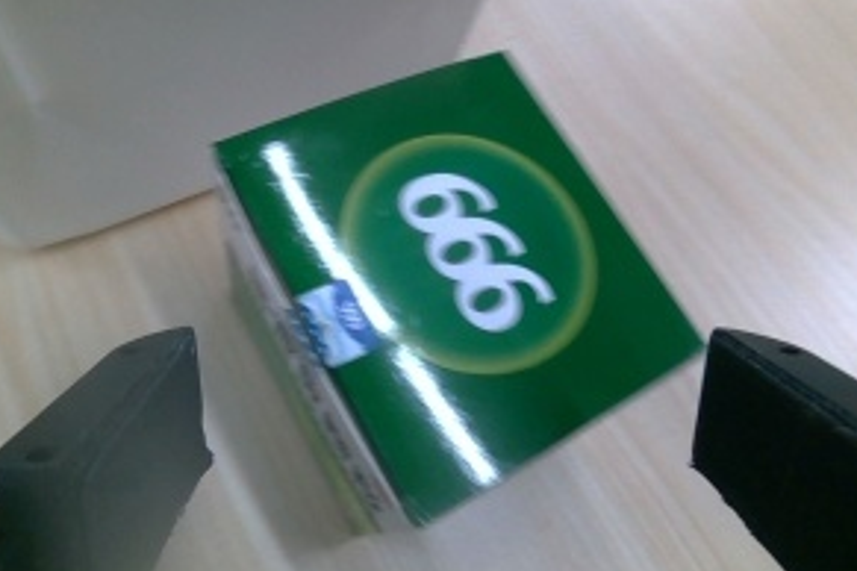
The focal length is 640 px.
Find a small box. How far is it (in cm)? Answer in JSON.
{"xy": [457, 295], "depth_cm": 12.8}
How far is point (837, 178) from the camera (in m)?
0.266
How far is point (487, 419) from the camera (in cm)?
12.1
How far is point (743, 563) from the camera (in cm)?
20.2
